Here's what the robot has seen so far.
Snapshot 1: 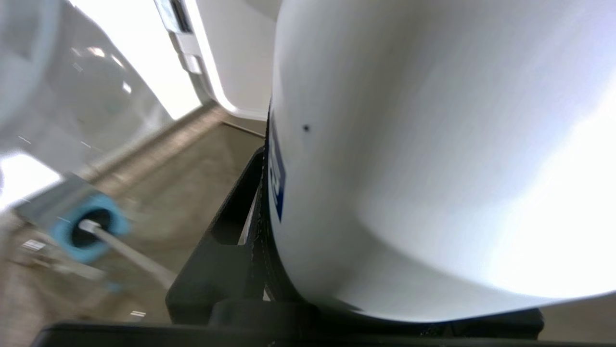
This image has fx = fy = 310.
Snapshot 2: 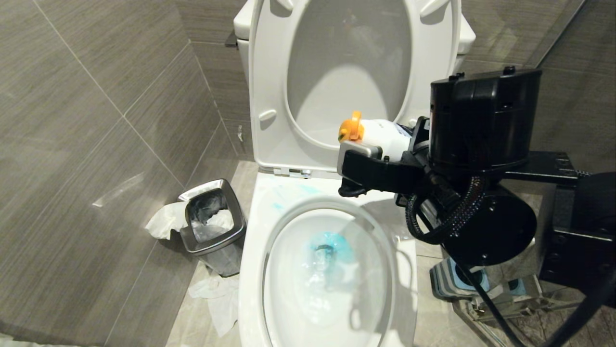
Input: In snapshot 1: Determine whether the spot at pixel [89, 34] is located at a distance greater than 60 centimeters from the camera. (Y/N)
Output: N
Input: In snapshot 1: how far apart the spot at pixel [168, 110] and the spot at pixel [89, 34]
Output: Roughly 9.9 centimeters in a straight line.
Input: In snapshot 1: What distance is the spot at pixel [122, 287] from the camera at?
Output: Its depth is about 55.3 centimeters.
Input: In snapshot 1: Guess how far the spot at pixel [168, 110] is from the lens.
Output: The depth is 33.6 centimeters.
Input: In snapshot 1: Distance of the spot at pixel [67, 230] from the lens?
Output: About 53.6 centimeters from the camera.
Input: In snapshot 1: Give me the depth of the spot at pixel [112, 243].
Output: 60.8 centimeters, roughly.
